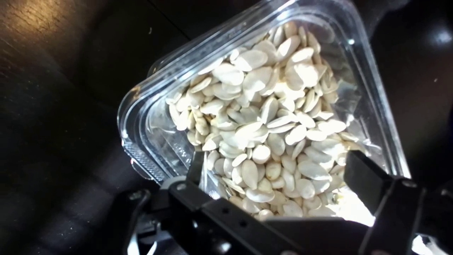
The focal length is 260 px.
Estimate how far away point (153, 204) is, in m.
0.11
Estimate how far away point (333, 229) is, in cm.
9.0
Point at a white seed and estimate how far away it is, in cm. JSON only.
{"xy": [304, 185], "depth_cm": 19.1}
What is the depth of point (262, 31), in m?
0.14
